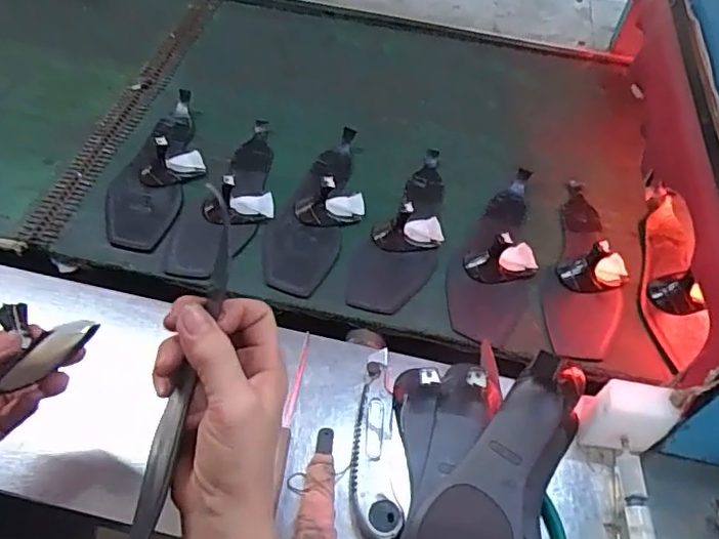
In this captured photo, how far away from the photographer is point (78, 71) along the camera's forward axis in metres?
0.85

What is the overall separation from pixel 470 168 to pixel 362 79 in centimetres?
22.0

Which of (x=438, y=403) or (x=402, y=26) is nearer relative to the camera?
(x=438, y=403)

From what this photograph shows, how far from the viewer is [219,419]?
293 mm

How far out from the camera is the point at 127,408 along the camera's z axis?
679mm

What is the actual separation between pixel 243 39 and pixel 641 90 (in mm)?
589

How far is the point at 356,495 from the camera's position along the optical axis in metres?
0.45

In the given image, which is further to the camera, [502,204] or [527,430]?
[502,204]

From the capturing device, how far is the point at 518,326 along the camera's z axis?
1.977ft

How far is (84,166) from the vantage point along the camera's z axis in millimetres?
716

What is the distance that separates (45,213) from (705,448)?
706 millimetres

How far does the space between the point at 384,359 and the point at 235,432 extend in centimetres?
26.6

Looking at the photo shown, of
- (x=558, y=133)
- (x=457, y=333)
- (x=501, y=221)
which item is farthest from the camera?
(x=558, y=133)

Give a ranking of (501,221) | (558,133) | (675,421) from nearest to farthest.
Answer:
1. (675,421)
2. (501,221)
3. (558,133)

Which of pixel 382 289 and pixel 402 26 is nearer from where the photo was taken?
pixel 382 289

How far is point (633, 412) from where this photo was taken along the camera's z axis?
1.516 feet

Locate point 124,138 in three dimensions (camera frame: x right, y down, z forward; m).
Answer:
(-0.299, -0.166, 0.742)

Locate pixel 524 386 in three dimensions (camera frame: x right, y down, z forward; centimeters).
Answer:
(13.7, 9.7, 48.4)

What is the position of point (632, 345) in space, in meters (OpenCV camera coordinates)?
(0.281, 0.079, 0.601)

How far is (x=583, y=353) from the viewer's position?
0.58m

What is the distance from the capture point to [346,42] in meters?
0.92

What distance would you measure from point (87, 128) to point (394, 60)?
0.45 metres

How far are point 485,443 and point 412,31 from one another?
2.343 feet
